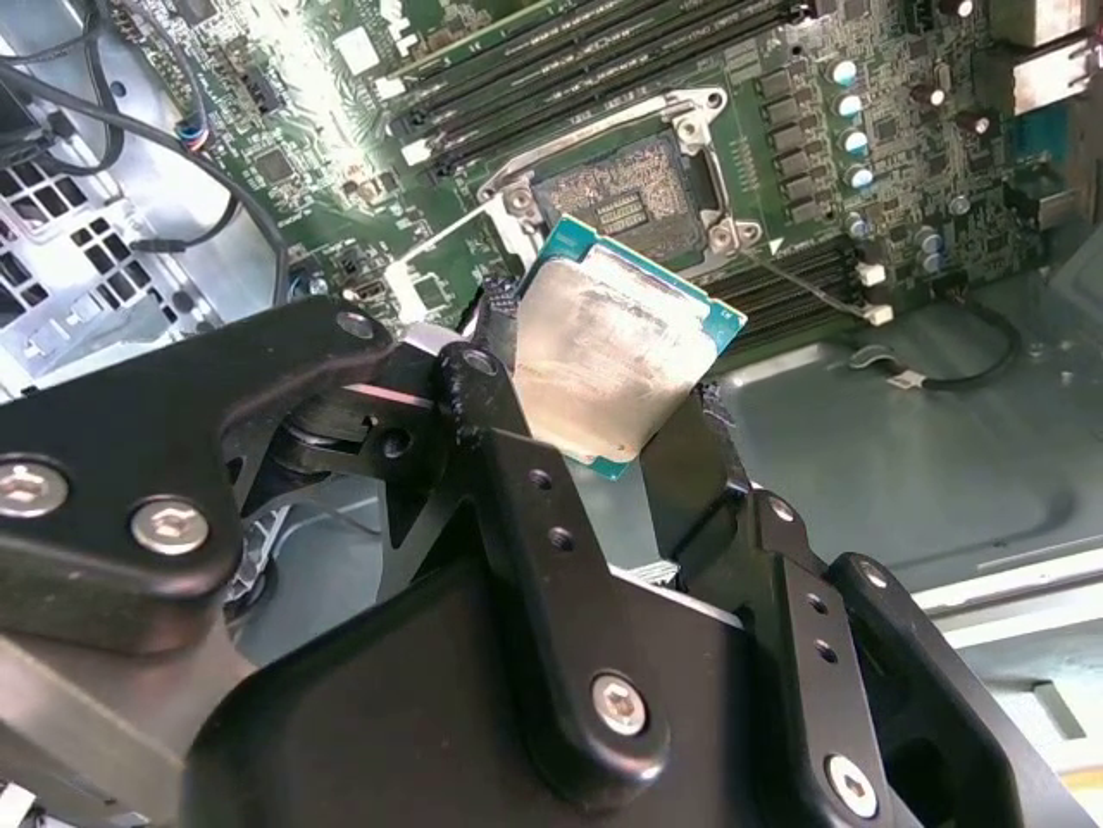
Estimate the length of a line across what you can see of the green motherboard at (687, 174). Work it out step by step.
True size ≈ 31.8 cm
Endpoints: (231, 174), (1038, 174)
Size in the image = 1038 − 231 = 807 px
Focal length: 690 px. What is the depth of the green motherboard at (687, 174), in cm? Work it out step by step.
Depth = focal length × true size / size in the image = 690 × 31.8 / 807 = 27.2 cm
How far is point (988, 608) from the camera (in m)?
0.192
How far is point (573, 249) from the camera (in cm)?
13.4
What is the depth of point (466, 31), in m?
0.243
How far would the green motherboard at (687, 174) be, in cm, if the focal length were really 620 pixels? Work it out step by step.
Depth = focal length × true size / size in the image = 620 × 31.8 / 807 = 24.4 cm
